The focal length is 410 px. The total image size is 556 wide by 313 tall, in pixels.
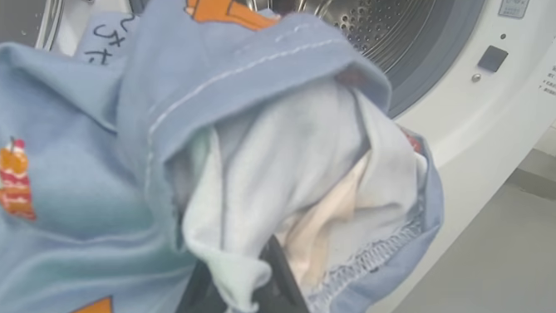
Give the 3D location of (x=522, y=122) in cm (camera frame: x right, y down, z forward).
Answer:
(25.0, -3.5, 43.4)

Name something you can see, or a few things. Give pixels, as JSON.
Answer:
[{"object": "light blue garment", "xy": [87, 154]}]

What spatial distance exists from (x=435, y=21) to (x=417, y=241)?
1.114ft

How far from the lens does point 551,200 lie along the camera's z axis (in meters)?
1.354

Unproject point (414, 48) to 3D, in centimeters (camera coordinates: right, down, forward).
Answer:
(13.8, -11.0, 42.9)

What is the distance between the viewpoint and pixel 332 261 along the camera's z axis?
0.107 meters

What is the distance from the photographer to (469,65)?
16.51 inches

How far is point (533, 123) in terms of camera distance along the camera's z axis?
43.4cm

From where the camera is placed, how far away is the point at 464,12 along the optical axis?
0.390 meters

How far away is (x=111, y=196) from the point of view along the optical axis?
0.292 feet

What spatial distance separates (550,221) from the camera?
1.228m

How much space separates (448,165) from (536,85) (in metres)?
0.114

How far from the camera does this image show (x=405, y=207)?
0.120 m
